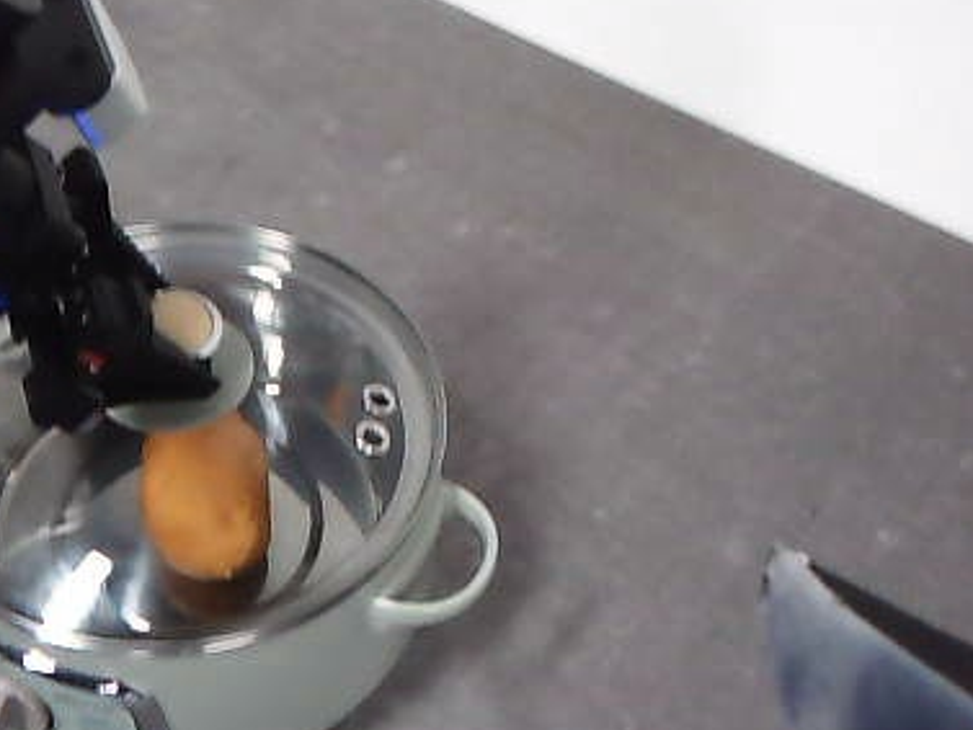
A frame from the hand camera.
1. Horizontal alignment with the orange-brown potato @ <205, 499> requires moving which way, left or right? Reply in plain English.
Looks like left.
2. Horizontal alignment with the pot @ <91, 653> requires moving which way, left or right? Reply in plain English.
Looks like left.
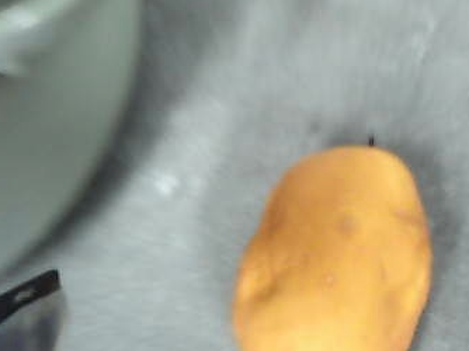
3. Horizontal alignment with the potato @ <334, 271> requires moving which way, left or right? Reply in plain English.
Looks like right.
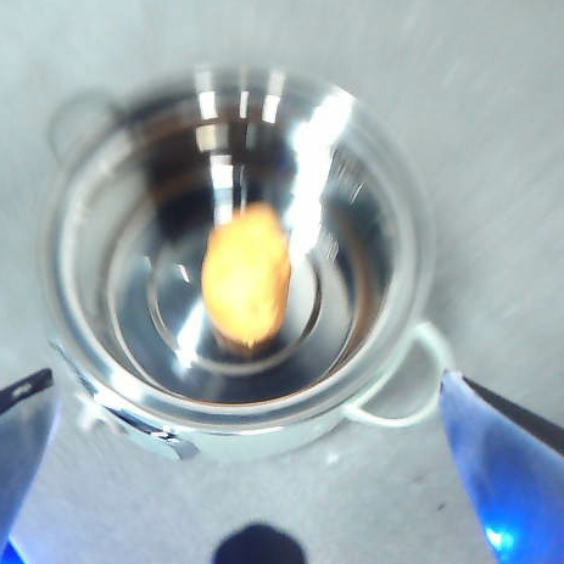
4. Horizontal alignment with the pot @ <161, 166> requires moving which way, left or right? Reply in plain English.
Looks like left.
